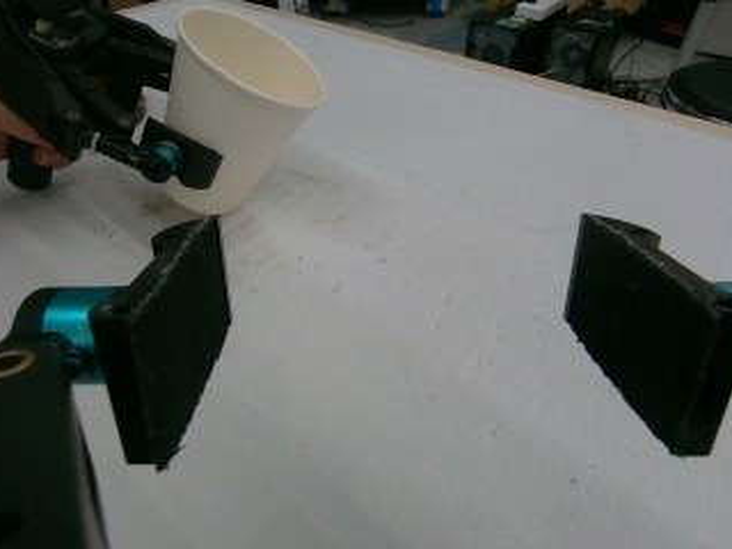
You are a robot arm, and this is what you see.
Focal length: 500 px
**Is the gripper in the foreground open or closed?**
The gripper is open.

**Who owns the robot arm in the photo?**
The photo can't tell us who owns the robot arm.

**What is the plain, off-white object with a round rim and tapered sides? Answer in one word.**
Cup

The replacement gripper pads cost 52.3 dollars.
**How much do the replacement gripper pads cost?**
The replacement gripper pads cost 52.3 dollars.

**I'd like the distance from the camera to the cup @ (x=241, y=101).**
23.7 cm.

